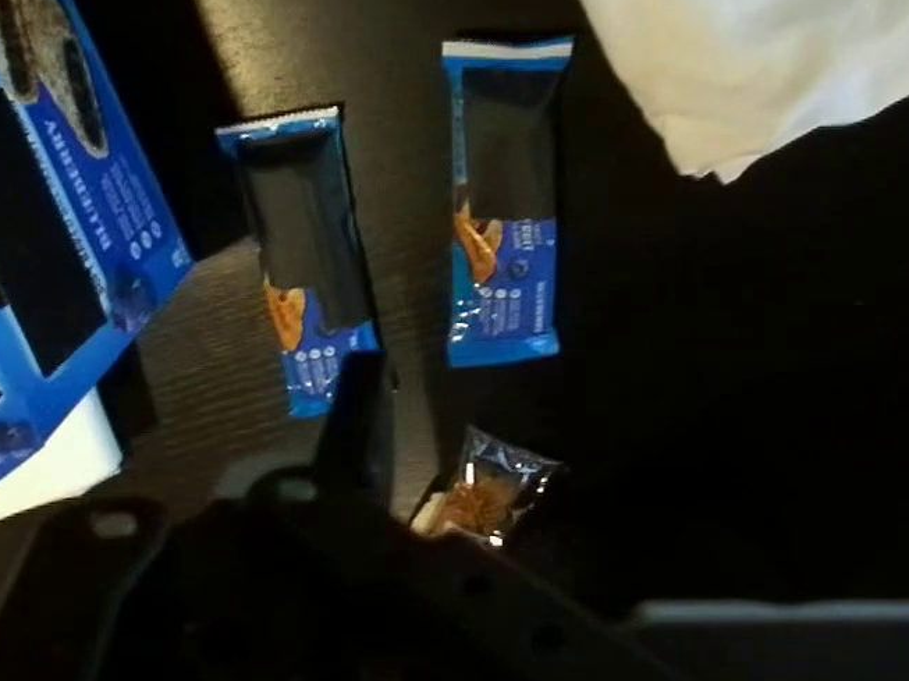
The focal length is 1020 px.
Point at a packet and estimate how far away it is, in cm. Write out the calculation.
Location: (503, 77)
Opposite edges: (506, 43), (513, 361)
Apparent size = sqrt((513 - 506)^2 + (361 - 43)^2) = 318 px
Physical size: about 14.0 cm
Depth = focal length * physical size / apparent size = 1020 * 14.0 / 318 = 44.9 cm
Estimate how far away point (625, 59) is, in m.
0.40
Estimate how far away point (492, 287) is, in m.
0.45
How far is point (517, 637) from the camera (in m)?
0.08
